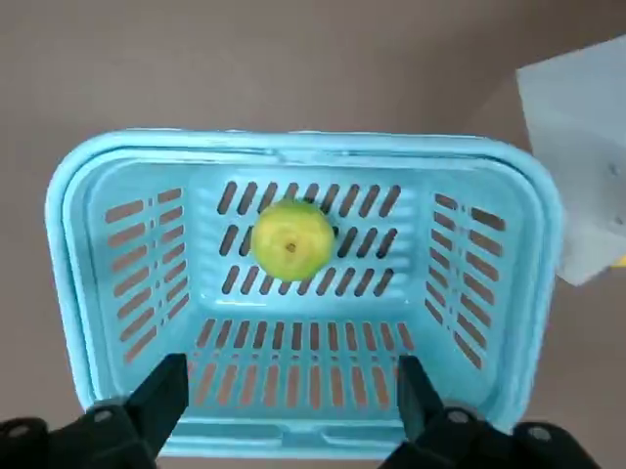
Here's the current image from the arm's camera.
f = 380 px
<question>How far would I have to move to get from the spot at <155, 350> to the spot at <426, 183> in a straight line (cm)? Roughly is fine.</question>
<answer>31 centimetres.</answer>
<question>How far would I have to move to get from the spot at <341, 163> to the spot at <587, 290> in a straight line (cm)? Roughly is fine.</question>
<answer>38 centimetres.</answer>
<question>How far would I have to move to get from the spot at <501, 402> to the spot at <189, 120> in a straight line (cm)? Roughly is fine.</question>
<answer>38 centimetres.</answer>
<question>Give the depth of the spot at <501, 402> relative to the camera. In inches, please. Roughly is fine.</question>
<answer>11 inches.</answer>
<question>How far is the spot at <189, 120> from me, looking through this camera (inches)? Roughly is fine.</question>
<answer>15 inches.</answer>
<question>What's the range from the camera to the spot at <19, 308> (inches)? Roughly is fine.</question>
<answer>17 inches.</answer>
